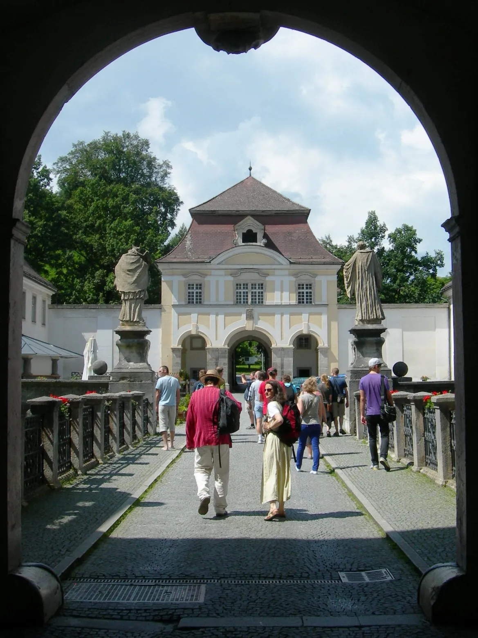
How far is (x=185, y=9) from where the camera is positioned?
543 centimetres

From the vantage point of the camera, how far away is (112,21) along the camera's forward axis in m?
5.42

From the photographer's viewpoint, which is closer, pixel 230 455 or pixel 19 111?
pixel 19 111

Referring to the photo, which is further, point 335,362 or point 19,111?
point 335,362

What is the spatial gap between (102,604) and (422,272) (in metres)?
57.2

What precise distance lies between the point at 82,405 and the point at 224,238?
3895cm

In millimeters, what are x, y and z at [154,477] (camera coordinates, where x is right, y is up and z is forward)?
(-1329, -2481, 11742)

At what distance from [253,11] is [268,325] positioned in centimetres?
4327

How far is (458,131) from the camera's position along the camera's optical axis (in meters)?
5.29

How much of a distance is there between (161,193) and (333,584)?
53843 mm

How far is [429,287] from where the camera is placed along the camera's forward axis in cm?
6003

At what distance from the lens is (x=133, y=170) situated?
195ft

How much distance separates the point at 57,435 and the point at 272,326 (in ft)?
126

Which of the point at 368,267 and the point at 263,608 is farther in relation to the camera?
the point at 368,267

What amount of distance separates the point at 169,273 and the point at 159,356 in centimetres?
540

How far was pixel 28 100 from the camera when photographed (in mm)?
5355

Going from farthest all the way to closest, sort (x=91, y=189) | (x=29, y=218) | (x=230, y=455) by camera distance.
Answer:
(x=91, y=189)
(x=29, y=218)
(x=230, y=455)

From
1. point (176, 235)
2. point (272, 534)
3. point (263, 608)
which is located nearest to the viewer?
point (263, 608)

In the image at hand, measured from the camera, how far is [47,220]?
1884 inches

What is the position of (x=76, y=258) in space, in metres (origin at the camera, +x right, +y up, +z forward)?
(-11.80, 4.41, 54.38)

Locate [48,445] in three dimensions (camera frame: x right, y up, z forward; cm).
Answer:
(-262, -174, 1030)

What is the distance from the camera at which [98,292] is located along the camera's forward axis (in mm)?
53625

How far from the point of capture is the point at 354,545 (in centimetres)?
731
